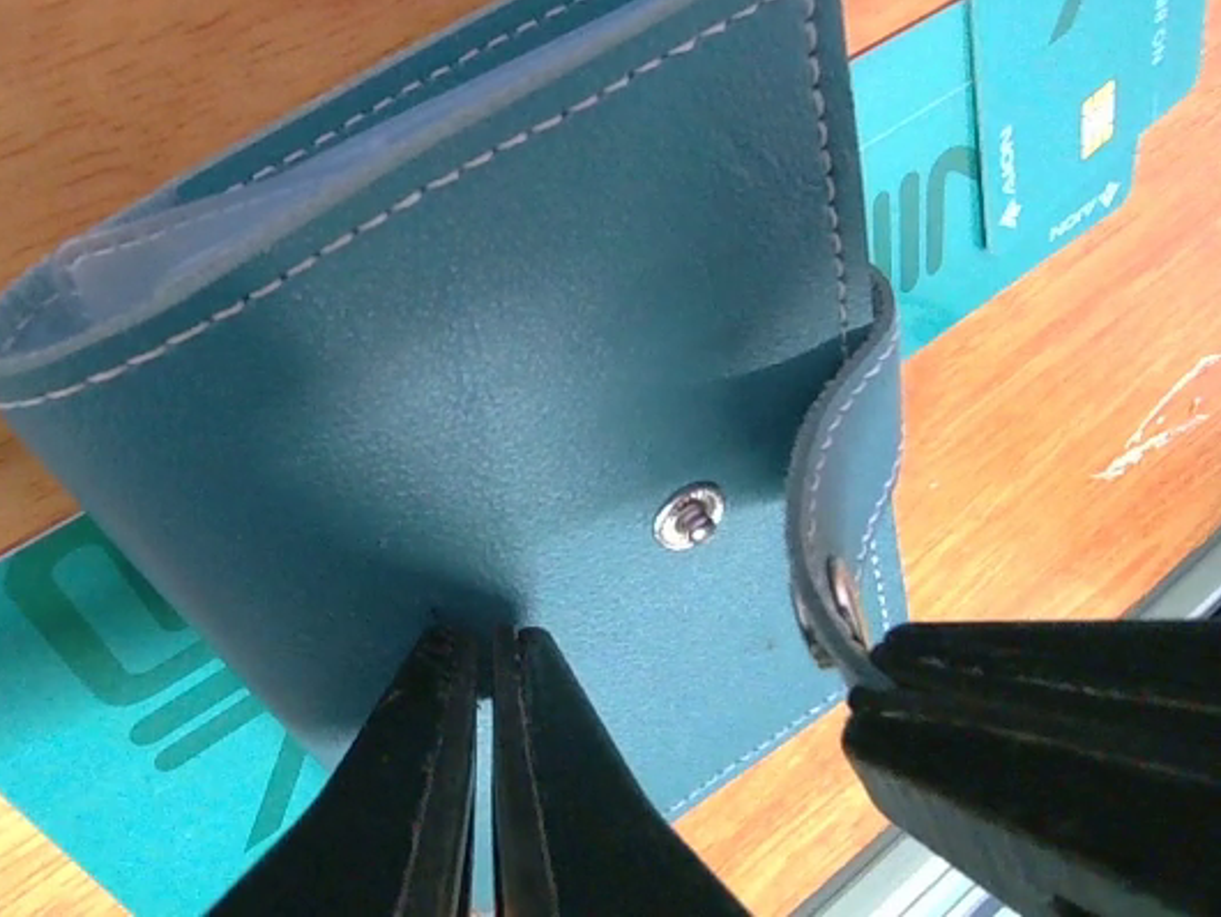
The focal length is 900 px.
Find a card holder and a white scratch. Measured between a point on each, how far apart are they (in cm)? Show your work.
Card holder: at (528, 316), depth ≈ 7.6 cm
White scratch: at (1139, 443), depth ≈ 21.2 cm
Offset across the image ≈ 15.4 cm
Depth offset = 21.2 − 7.6 = 13.6 cm
Straight-line distance = √(offset across the image² + depth offset²) = √(15.4² + 13.6²) = 20.5 cm
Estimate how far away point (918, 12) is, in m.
0.12
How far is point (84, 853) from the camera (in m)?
0.10
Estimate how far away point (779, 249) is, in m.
0.08
